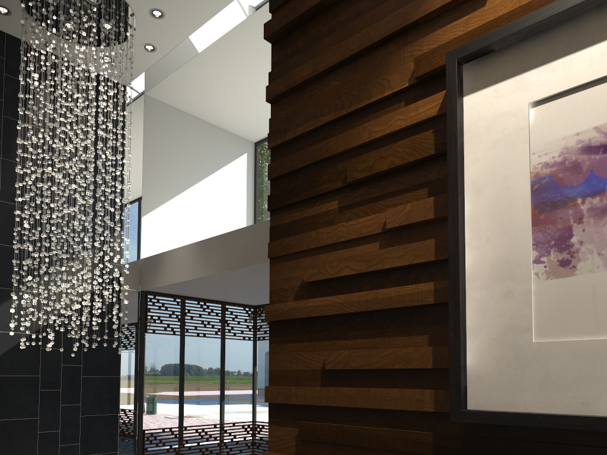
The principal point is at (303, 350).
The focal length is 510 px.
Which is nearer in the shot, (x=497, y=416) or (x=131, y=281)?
(x=497, y=416)

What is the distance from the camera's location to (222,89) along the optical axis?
26.0 ft

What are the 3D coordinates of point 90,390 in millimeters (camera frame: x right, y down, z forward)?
(-3032, 570, 7292)

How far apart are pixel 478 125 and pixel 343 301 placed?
0.49 meters

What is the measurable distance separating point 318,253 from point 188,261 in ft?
19.6

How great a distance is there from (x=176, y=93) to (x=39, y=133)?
259cm

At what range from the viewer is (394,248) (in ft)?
3.86

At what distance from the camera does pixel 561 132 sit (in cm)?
93

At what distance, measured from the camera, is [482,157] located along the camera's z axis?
1.03 metres

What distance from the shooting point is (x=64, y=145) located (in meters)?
7.14

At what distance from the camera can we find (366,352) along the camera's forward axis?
1232 mm

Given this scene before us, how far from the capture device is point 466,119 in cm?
105

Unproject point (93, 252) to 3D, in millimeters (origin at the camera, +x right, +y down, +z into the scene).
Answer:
(-3036, -1419, 7384)

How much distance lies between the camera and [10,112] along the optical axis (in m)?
6.65

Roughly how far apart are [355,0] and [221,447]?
320 inches

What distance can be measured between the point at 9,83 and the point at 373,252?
7.48 metres

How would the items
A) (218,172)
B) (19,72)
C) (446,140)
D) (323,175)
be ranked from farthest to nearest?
(218,172)
(19,72)
(323,175)
(446,140)

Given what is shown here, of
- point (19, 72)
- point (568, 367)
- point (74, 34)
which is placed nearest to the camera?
point (568, 367)

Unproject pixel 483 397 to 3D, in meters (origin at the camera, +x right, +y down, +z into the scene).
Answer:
(0.35, 0.09, 1.00)

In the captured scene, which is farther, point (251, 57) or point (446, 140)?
point (251, 57)

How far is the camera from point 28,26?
257 inches

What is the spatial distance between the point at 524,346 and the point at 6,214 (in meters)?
7.25

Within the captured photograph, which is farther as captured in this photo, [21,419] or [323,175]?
[21,419]
